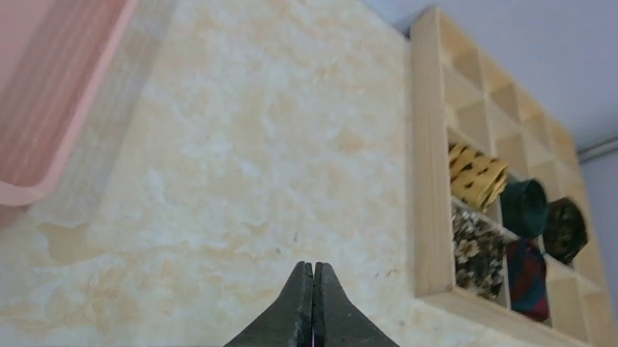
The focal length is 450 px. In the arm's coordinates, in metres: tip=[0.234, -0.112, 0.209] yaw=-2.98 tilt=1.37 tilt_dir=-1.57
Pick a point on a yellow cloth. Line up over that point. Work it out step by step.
Yellow cloth: pixel (479, 180)
Going straight down, the gripper lands at: (115, 340)
Offset right in the picture ≈ 0.363 m
Offset up in the picture ≈ 0.216 m
Picture right, in the arm's axes = (cos(yaw), sin(yaw)) = (cos(-2.98), sin(-2.98)) = (-0.987, -0.161)
Picture up, in the arm's axes = (-sin(yaw), cos(yaw)) = (0.161, -0.987)
Move = offset right × picture right + offset up × picture up = 0.363 × (-0.987, -0.161) + 0.216 × (0.161, -0.987) = (-0.324, -0.272) m
Goal = tip + move = (0.234, -0.112) + (-0.324, -0.272) = (-0.090, -0.384) m
Distance to move = √((-0.324)² + (-0.272)²) = 0.423 m
Lined up already (within 0.02 m)? 0.423 ≥ 0.02, so no
